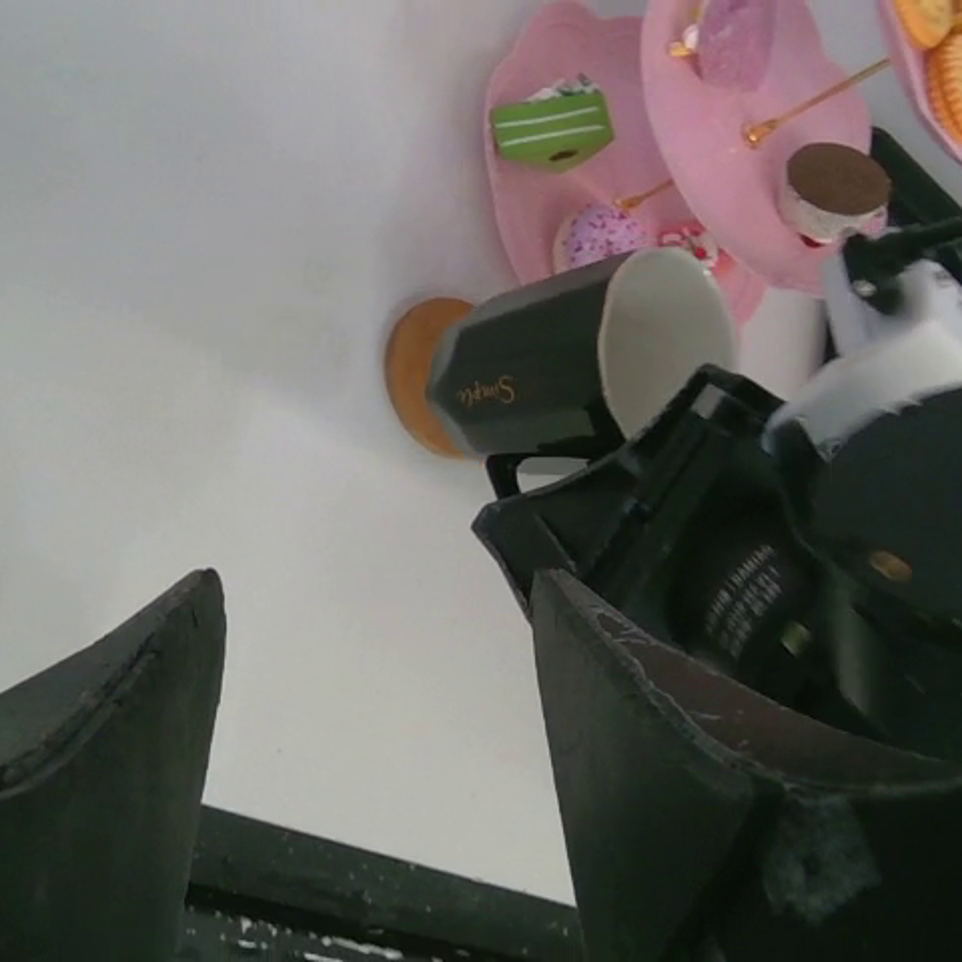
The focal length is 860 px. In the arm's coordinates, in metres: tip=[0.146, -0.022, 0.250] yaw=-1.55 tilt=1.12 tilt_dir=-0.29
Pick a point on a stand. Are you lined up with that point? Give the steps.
Stand: at (718, 163)
Spot straight below the gripper: (63, 602)
Offset right in the image ~ 0.303 m
Offset up in the image ~ 0.235 m
Image right, in the arm's axes = (cos(yaw), sin(yaw)) = (cos(-1.55), sin(-1.55)) = (0.021, -1.000)
Image up, in the arm's axes = (-sin(yaw), cos(yaw)) = (1.000, 0.021)
Move = offset right * image right + offset up * image up = 0.303 * (0.021, -1.000) + 0.235 * (1.000, 0.021) = (0.241, -0.298) m
New position = tip + move = (0.146, -0.022) + (0.241, -0.298) = (0.387, -0.320) m
Distance to move = sqrt(0.241**2 + (-0.298)**2) = 0.383 m
Lined up (within 0.02 m)? 0.383 >= 0.02, so no
